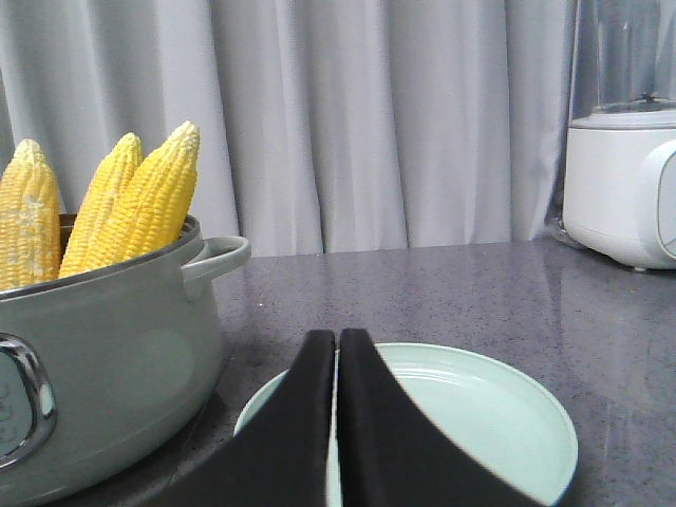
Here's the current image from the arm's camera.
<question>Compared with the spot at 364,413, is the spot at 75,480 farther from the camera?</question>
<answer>Yes</answer>
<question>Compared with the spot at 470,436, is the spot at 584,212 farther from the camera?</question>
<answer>Yes</answer>
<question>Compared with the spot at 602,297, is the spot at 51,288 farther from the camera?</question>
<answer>No</answer>
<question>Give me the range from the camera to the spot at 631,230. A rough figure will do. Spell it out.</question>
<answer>Sixty centimetres</answer>
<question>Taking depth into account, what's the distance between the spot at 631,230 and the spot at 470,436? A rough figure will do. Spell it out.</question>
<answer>Thirty-nine centimetres</answer>
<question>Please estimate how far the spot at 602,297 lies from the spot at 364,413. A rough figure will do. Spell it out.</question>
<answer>Fifty-six centimetres</answer>
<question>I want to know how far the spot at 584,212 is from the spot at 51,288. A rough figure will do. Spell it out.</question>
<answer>Sixty-one centimetres</answer>
